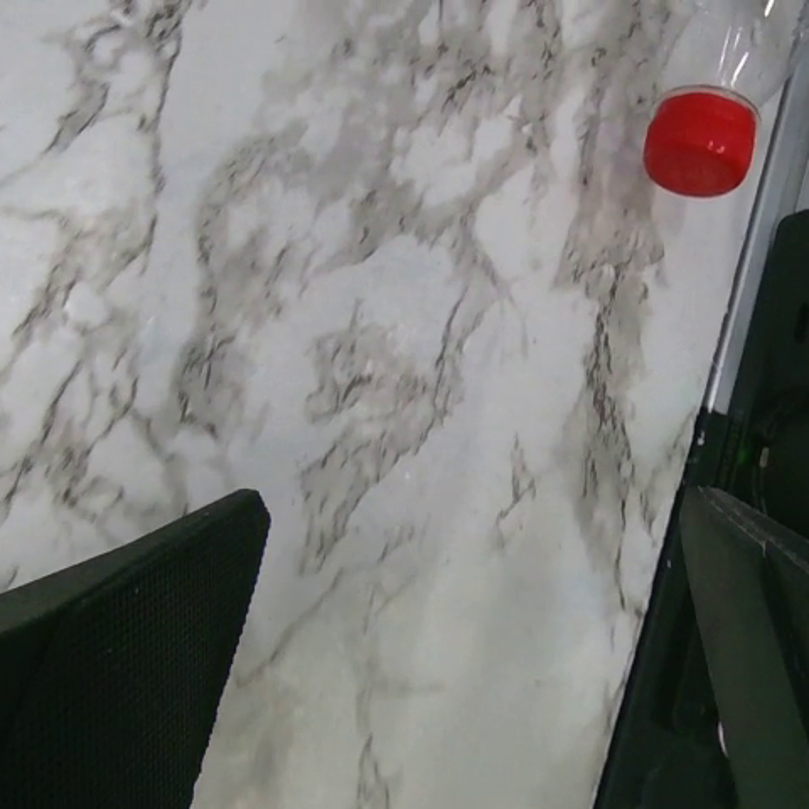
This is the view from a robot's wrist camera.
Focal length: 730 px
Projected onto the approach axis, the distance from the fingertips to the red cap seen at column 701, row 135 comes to 0.114 metres.
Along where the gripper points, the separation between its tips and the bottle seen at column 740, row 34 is 0.206 metres.
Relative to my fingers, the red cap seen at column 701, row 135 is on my right.
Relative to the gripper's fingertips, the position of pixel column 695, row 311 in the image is higher.
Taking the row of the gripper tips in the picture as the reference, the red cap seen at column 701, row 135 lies above it.
